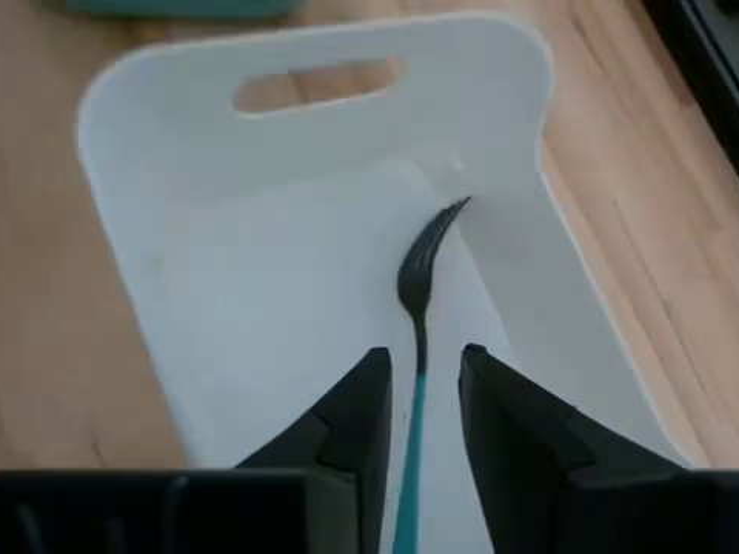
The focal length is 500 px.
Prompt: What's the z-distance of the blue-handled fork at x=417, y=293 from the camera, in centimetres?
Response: About 20.7 cm.

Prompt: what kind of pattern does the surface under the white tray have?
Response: it has a light brown wood grain pattern.

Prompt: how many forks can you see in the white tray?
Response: there's one fork in the tray.

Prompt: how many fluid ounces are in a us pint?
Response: there are 16 fluid ounces in a us pint.

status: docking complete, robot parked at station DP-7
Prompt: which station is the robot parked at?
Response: station DP-7

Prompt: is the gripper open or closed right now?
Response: it's open, with a gap between the two fingers.

